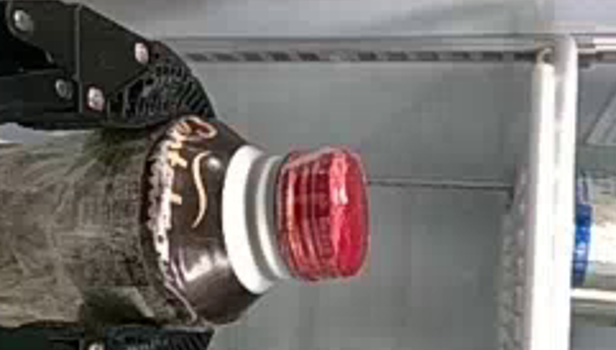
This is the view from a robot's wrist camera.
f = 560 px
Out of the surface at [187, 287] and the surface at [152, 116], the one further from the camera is the surface at [152, 116].
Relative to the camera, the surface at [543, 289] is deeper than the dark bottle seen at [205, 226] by 3.5 cm.
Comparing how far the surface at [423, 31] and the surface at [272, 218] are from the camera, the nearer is the surface at [272, 218].
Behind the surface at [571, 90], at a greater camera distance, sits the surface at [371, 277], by 35.8 cm.
